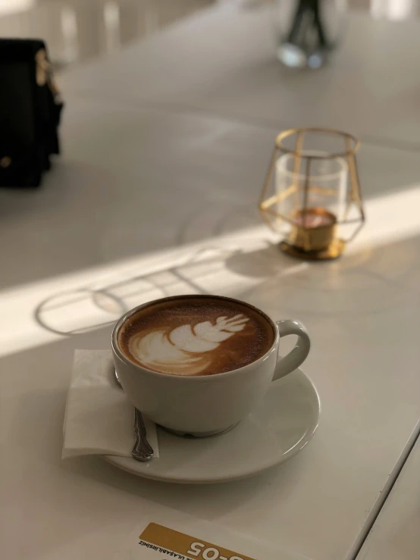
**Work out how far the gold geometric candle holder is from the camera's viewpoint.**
103.9 cm

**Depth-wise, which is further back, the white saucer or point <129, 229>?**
Point <129, 229>

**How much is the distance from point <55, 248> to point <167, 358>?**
33.6 cm

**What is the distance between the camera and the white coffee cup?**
69.5 cm

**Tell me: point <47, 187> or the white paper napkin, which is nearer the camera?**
The white paper napkin

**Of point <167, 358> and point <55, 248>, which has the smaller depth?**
Point <167, 358>

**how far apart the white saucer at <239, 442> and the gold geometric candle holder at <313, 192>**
37.4 cm

